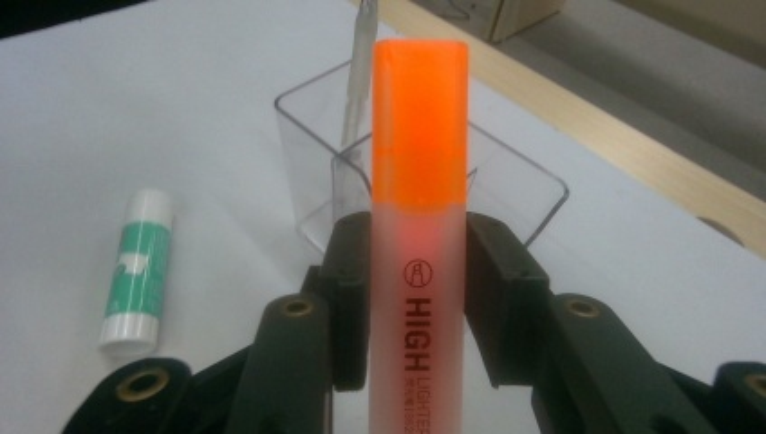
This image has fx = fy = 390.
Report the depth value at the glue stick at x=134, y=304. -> 0.199 metres
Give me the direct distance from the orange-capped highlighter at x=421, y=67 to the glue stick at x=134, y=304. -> 0.196 metres
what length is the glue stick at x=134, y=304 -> 0.096 metres
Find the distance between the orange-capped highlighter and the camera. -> 0.076 metres
